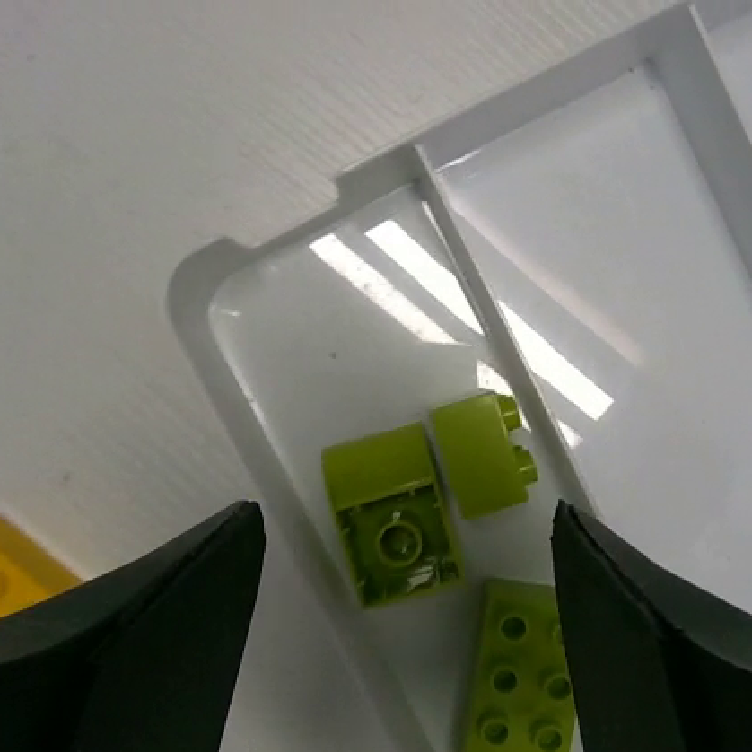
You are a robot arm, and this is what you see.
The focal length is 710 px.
### With y pointing up, when moving the mouse from the lime-green lego at 521,713 to the lime-green brick at 490,471, is the vertical offset negative or positive?
positive

### Splitting the image down the middle, would the right piece hold more or less of the lime-green lego at 521,713 than the left piece?
more

### Which is nearer to bumping into the top border of the picture: the lime-green lego at 521,713 or the lime-green brick at 490,471?
the lime-green brick

